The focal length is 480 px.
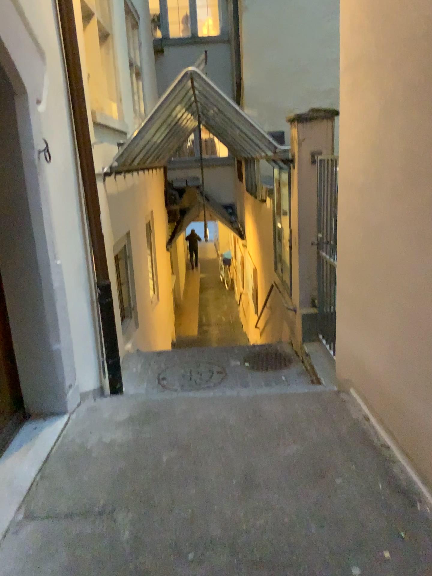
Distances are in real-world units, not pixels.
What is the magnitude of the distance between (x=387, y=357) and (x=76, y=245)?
2261 millimetres

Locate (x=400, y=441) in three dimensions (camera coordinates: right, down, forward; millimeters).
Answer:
(856, 736, 2201)

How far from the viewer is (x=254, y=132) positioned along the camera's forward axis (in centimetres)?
470

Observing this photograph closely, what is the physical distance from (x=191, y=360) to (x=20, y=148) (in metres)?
2.91

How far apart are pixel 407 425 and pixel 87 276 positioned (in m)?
2.48

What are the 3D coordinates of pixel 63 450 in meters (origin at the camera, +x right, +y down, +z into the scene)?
(-0.77, 0.86, 2.43)

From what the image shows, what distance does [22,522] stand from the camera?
1904mm

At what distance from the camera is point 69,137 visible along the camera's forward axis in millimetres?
3240

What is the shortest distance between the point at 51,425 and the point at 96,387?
874 millimetres

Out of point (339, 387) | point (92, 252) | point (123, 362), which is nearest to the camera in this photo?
point (339, 387)

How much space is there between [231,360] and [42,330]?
2.44 metres

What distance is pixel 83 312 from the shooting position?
3549mm

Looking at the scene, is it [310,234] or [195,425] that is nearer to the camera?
[195,425]

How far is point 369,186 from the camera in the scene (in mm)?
2461

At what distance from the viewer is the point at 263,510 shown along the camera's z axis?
75.2 inches

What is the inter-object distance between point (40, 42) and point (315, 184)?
2.50 m

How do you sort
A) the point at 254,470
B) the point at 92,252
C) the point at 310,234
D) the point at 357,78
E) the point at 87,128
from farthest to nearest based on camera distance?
1. the point at 310,234
2. the point at 92,252
3. the point at 87,128
4. the point at 357,78
5. the point at 254,470

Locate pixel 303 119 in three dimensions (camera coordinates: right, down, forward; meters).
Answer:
(0.78, -1.43, 4.19)

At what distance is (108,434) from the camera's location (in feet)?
8.43

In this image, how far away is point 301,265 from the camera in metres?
4.62

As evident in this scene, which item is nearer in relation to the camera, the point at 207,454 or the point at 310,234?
the point at 207,454

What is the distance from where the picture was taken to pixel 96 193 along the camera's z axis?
11.8ft

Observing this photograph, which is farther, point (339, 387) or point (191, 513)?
point (339, 387)
